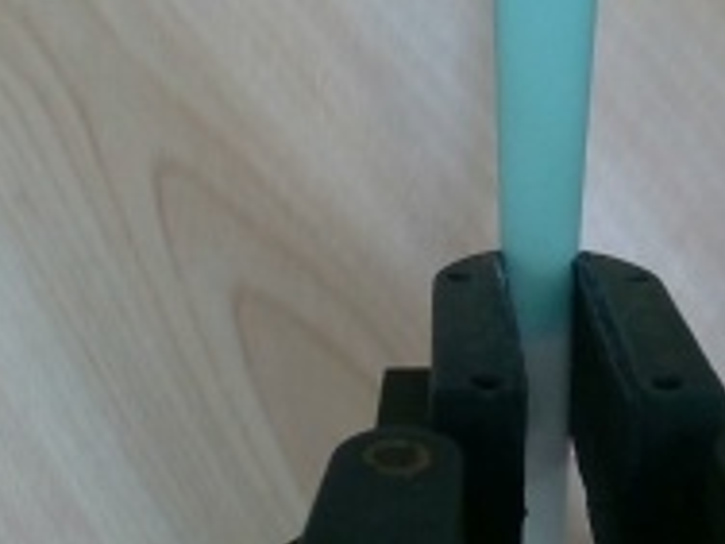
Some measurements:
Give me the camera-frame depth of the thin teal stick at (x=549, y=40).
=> Roughly 8.1 centimetres.
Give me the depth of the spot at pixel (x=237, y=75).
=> Roughly 16.2 centimetres.
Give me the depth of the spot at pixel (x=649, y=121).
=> Roughly 15.1 centimetres.
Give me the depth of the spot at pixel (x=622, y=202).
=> Roughly 15.1 centimetres.
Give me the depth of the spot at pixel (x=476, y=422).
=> Roughly 7.6 centimetres.
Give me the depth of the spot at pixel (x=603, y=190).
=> Roughly 15.2 centimetres.
